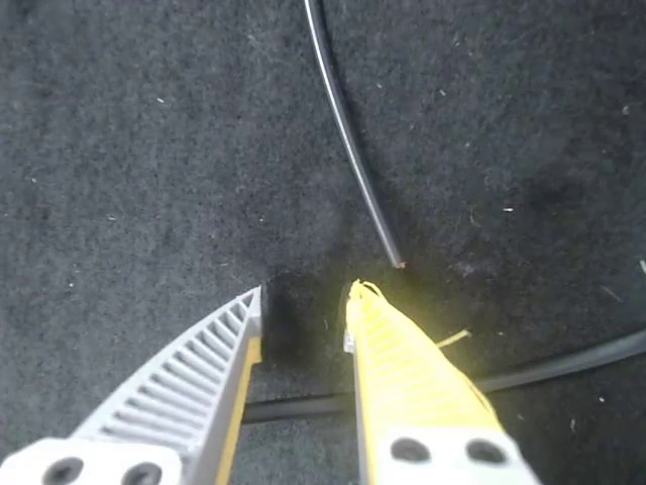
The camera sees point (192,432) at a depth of 7.6 centimeters.
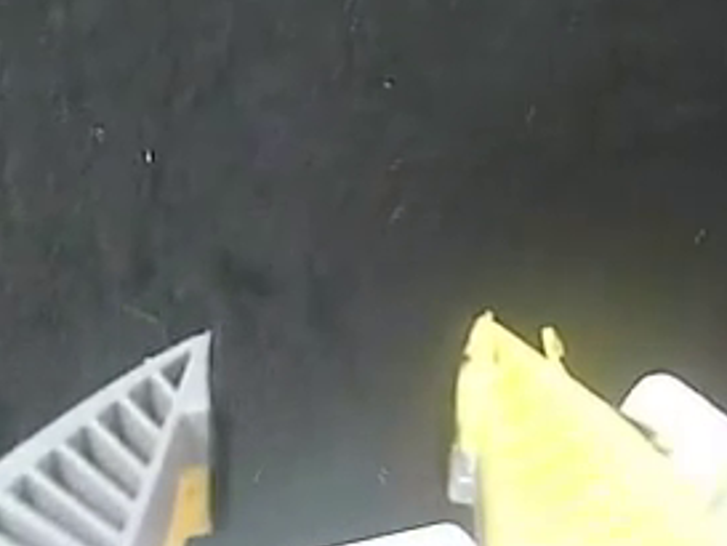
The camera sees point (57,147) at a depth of 20.8 centimeters.
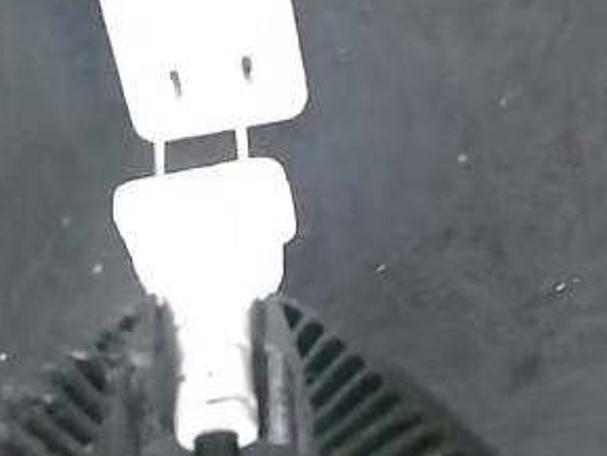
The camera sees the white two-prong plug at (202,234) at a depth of 13.6 centimeters.
